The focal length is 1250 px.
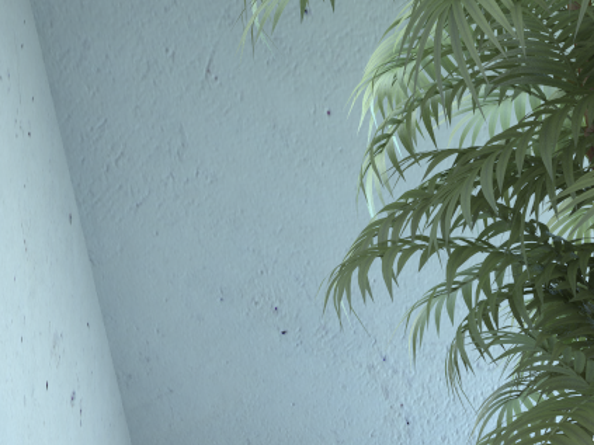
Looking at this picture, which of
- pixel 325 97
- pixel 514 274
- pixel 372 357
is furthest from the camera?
pixel 372 357

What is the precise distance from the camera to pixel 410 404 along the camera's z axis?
2.93 m

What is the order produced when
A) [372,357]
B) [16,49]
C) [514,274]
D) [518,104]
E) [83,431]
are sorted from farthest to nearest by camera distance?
[372,357] > [83,431] > [16,49] > [518,104] > [514,274]

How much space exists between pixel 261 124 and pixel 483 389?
2.82ft

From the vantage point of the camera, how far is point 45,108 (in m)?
2.46

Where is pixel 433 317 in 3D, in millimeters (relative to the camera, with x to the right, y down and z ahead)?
(304, 213, 2768)

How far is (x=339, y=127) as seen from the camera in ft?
8.19

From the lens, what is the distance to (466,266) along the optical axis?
2.68 m

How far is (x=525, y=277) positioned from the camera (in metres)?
1.42

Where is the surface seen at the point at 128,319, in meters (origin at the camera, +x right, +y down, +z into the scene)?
(-0.38, 0.22, 2.83)

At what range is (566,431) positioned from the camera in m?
1.17

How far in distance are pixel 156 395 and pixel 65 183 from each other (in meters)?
0.64

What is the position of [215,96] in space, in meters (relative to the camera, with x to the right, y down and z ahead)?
(-0.16, -0.25, 2.48)

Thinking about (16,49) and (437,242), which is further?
(16,49)

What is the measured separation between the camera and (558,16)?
133 cm

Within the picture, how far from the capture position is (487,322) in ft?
5.05

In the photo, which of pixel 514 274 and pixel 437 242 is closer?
pixel 437 242

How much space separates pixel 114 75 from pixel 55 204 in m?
0.29

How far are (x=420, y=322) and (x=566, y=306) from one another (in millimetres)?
267

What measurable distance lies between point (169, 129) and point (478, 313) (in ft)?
4.04

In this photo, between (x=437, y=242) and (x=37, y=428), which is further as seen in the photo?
(x=37, y=428)

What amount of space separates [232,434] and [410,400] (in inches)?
17.6

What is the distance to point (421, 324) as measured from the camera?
1.72m
